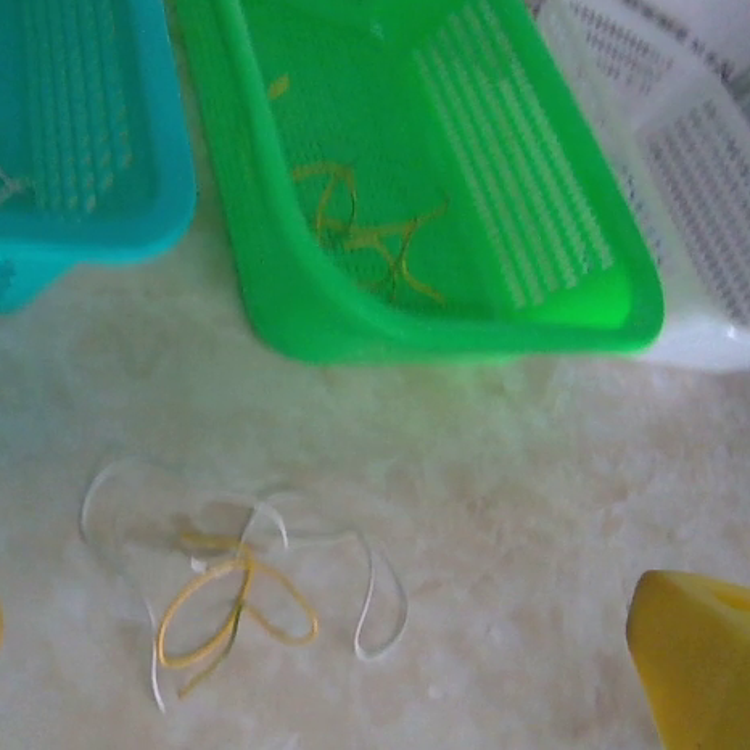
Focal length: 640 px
Pushing the green basket at (424, 203) to the teal basket at (55, 65) moves it, in depth from the camera, closer
With respect to the fingertips, the teal basket at (55, 65) shows up on the left side of the frame.
For the green basket at (424, 203) versus the teal basket at (55, 65) in the camera frame, the vertical direction is down.
